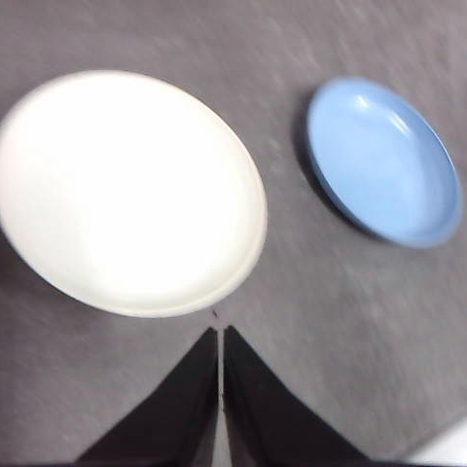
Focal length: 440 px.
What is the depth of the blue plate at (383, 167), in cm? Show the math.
Actual size: about 20.4 cm
Opposite edges: (314, 96), (452, 233)
Size in the image = sqrt((452 - 314)^2 + (233 - 96)^2) = 194 px
Distance = focal length * actual size / size in the image = 440 * 20.4 / 194 = 46.3 cm
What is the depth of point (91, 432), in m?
0.271
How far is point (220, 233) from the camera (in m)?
0.361
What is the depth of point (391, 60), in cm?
59.6
